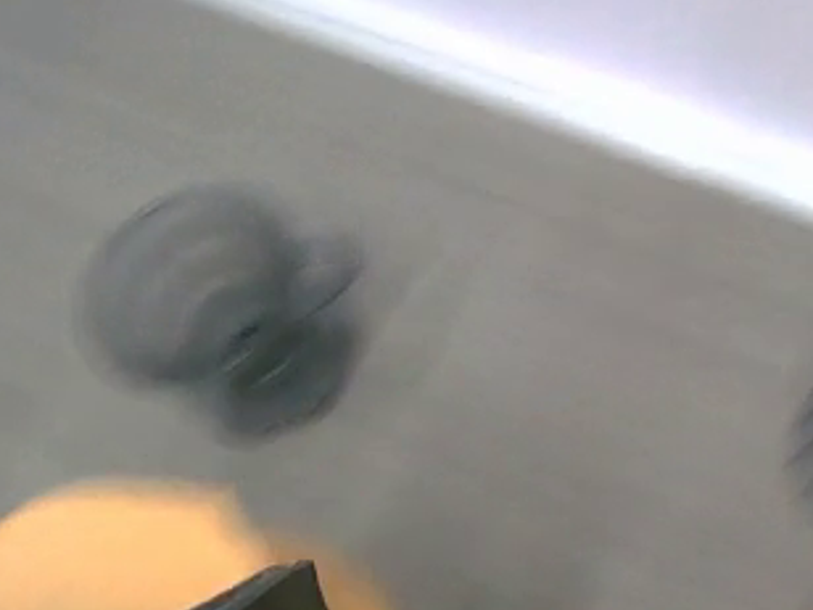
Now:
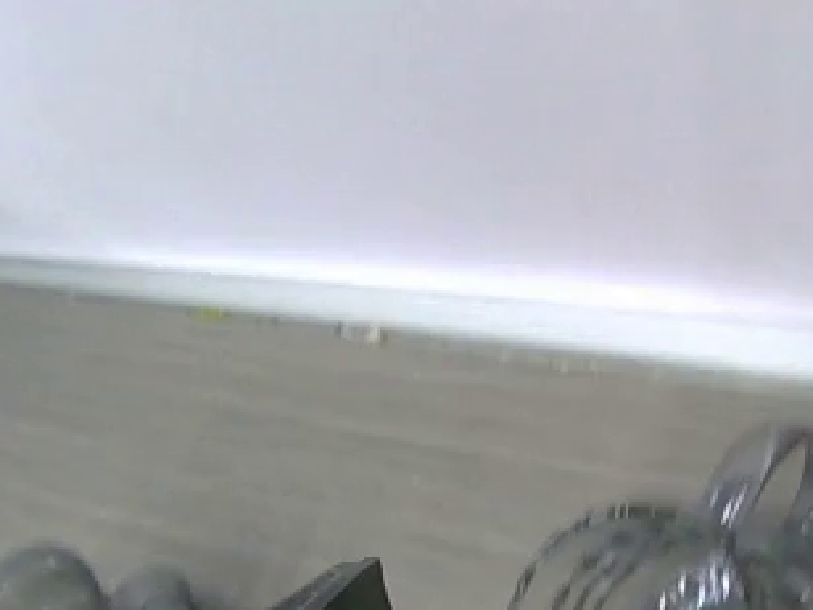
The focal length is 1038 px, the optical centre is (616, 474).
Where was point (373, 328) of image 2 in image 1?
[495, 106]
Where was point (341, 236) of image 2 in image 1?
[502, 20]
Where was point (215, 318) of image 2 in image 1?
[333, 56]
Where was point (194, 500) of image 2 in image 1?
[297, 203]
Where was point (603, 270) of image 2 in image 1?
[725, 113]
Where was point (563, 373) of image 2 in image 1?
[665, 183]
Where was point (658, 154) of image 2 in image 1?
out of view
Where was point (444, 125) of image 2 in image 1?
out of view
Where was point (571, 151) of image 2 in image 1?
[778, 10]
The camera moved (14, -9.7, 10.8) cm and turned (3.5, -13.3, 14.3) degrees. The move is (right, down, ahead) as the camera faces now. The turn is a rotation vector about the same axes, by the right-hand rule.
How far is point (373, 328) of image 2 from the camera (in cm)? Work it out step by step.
Same point in image 1: (495, 106)
Lens distortion: small
Without the rotation = (495, 106) rotated by (-3.5, 13.3, -14.3) degrees = (657, 189)
Parallax in x = 657 - 373 = 284 px
Pixels from centre = 657 - 616 = 41 px
Depth = (focal length * move right - pixels from centre * move ahead) / parallax = (1038 * 14 - 41 * 10.8) / 284 = (14532 - 442.8) / 284 = 14089.2 / 284 = 49.6 cm
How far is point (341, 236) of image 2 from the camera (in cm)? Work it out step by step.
Same point in image 1: (502, 20)
Lens distortion: small
Without the rotation = (502, 20) rotated by (-3.5, 13.3, -14.3) degrees = (644, 108)
Parallax in x = 644 - 341 = 303 px
Pixels from centre = 644 - 616 = 28 px
Depth = (focal length * move right - pixels from centre * move ahead) / parallax = (1038 * 14 - 28 * 10.8) / 303 = (14532 - 302.4) / 303 = 14229.6 / 303 = 47.0 cm
